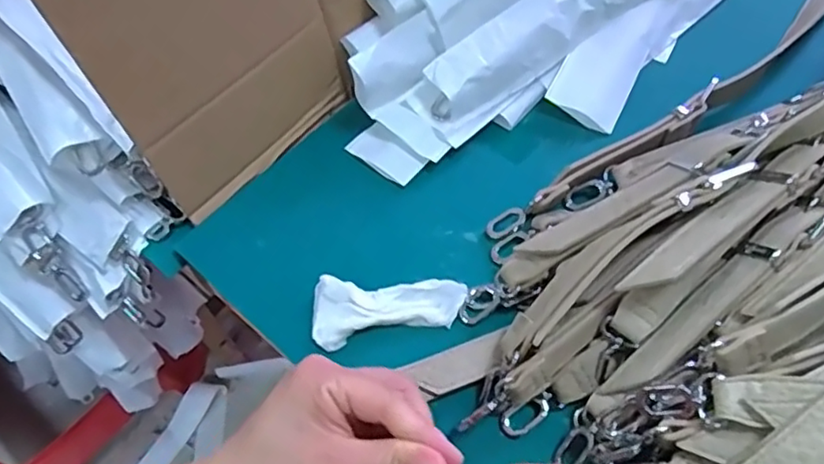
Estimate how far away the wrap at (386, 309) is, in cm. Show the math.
Endpoints: (313, 300), (462, 305)
Physical size ≈ 9.5 cm
Apparent size = √((462 - 313)² + (305 - 300)²) = 149 px
Focal length ≈ 620 px
Depth = focal length × physical size / apparent size = 620 × 9.5 / 149 = 39.5 cm
